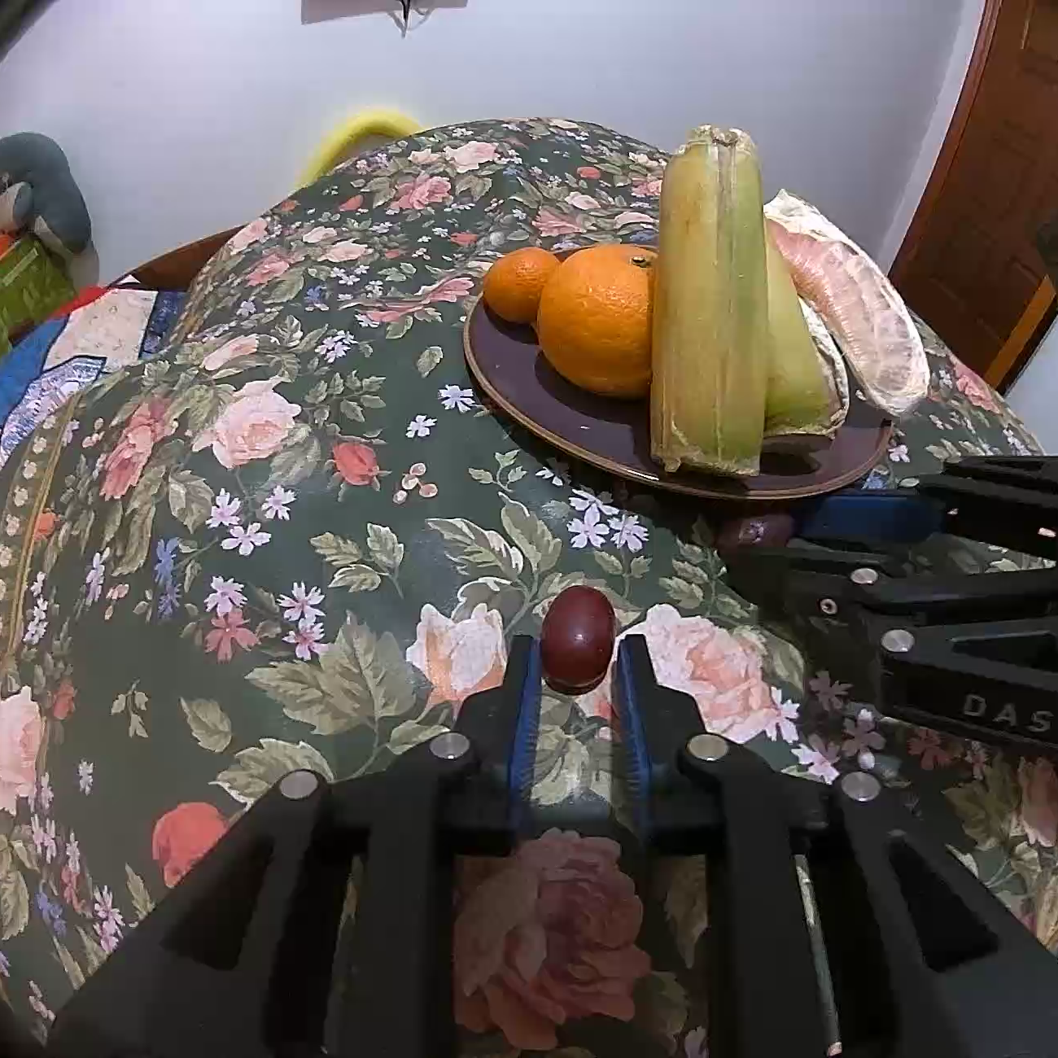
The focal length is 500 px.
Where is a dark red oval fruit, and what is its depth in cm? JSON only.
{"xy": [579, 626], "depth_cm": 11.9}
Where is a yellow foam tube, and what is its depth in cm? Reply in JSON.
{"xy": [370, 123], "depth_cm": 87.6}
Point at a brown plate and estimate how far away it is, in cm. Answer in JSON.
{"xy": [605, 431], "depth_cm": 18.0}
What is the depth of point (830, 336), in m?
0.181
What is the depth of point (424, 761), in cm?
7.3
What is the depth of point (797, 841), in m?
0.061
